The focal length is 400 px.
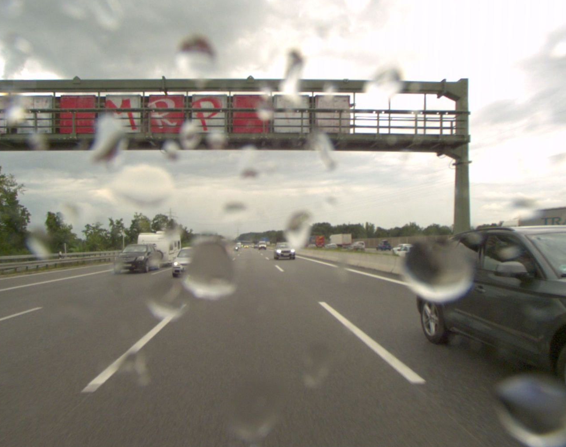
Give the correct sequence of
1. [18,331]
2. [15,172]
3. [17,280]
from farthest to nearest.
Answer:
[15,172] → [17,280] → [18,331]

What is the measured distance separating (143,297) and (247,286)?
432 cm

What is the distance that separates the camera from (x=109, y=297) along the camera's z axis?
12827mm

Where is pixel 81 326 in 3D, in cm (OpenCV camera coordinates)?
(-429, 218, 806)

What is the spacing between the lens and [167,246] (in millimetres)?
28631

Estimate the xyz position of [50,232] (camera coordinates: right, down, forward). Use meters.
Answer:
(-36.98, 1.60, 60.77)

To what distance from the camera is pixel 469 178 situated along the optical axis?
1770 centimetres

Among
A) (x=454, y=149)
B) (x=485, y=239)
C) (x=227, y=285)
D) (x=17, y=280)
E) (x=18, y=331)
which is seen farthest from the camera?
(x=485, y=239)

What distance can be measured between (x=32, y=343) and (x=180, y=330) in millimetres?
2576

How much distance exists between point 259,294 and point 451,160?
10.7 m

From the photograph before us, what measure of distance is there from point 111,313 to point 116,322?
1194 millimetres

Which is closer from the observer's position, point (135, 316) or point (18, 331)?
point (18, 331)

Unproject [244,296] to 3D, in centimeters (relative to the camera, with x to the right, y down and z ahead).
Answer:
(-127, 234, 1265)

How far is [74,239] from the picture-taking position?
62867 millimetres

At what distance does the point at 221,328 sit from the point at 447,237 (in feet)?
260

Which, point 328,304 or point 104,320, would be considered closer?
point 104,320

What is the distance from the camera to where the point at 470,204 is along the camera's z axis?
57.9ft

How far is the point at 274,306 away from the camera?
34.0 feet

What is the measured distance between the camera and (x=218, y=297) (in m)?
12.4

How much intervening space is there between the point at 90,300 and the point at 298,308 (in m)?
6.69

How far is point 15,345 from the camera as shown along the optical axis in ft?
21.3

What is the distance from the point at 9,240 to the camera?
50.6 m

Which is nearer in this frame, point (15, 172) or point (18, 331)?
point (18, 331)
